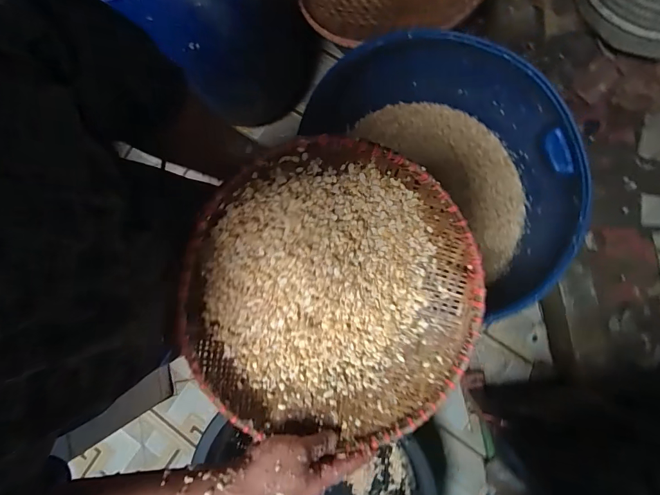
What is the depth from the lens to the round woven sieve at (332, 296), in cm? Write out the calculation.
Edge pixels: (338, 137), (338, 455)
Physical span across the view ≈ 40.0 cm
Apparent span = 455 - 137 = 318 px
Focal length ≈ 380 px
Depth = focal length × physical span / apparent span = 380 × 40.0 / 318 = 47.8 cm
